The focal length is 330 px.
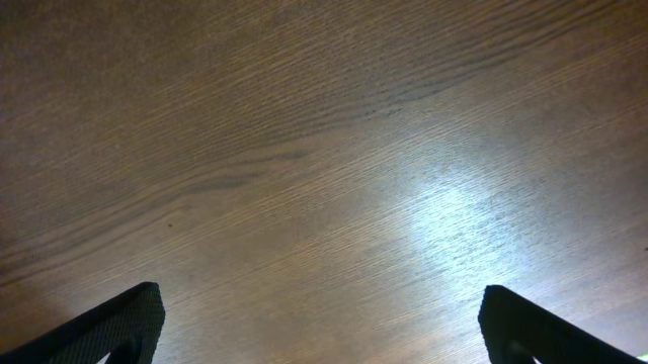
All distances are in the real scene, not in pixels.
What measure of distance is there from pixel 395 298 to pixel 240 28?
0.255 meters

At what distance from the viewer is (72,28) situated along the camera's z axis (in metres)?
0.201

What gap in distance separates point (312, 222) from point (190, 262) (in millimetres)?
104

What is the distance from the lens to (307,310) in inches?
11.64

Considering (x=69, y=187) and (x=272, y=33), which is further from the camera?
(x=69, y=187)

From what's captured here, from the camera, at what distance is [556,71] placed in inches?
9.46

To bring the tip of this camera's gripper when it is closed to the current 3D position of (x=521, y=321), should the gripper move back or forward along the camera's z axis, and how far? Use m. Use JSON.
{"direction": "back", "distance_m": 0.019}

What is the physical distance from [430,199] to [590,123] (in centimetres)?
13.9

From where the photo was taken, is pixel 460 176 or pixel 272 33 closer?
pixel 272 33

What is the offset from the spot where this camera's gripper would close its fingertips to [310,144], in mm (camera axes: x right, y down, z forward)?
(-8, -62, 147)

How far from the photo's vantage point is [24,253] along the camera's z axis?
250 millimetres

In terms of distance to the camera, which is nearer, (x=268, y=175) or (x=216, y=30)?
(x=216, y=30)

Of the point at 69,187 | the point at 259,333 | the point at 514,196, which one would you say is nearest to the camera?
the point at 69,187

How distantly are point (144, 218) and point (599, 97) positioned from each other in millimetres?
362

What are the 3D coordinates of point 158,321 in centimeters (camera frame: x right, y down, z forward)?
(-4.7, 4.0, 9.4)

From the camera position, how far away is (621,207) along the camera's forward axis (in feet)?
0.951

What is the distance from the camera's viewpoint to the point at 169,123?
227 mm

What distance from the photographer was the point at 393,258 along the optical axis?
0.285 m

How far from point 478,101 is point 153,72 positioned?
0.229 meters

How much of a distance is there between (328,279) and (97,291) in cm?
19.1

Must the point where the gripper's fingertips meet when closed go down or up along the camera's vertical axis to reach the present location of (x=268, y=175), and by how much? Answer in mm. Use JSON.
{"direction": "up", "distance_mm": 39}

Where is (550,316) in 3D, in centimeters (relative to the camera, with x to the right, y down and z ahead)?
(5.0, 3.0, 7.1)

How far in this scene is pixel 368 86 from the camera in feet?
0.758

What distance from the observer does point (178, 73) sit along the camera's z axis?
21.6 cm

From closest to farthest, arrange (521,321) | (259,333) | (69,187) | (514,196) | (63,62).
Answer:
(521,321) < (63,62) < (69,187) < (514,196) < (259,333)

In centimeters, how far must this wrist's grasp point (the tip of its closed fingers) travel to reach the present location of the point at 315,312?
22.0

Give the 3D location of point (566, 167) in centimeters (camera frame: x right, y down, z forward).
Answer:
(20.3, -1.1, 27.0)
